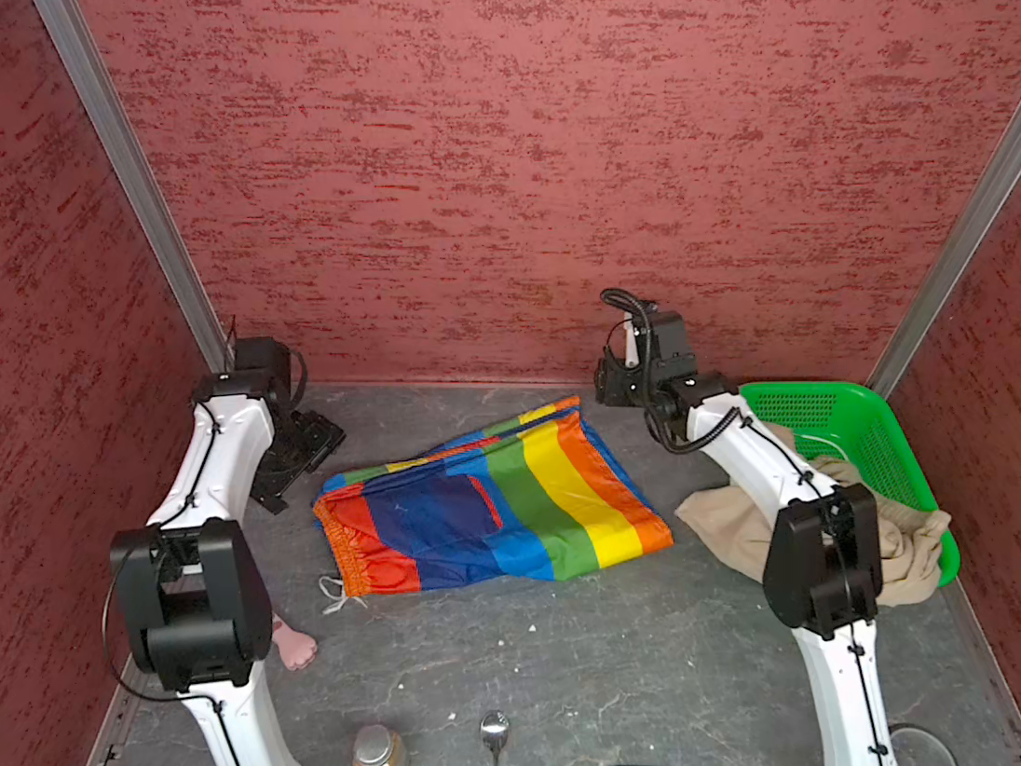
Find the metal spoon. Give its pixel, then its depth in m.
(496, 728), 0.844 m
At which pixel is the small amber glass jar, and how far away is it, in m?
(381, 759), 0.723 m
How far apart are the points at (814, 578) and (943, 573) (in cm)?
38.7
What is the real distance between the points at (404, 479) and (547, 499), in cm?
22.3
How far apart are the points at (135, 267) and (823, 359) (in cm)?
114.6
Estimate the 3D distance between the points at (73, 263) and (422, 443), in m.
0.547
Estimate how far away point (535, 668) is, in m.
0.906
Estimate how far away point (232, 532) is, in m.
0.519
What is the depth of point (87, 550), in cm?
85.7
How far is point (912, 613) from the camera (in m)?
0.973
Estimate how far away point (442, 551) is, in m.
0.944
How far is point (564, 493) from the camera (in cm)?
106.5
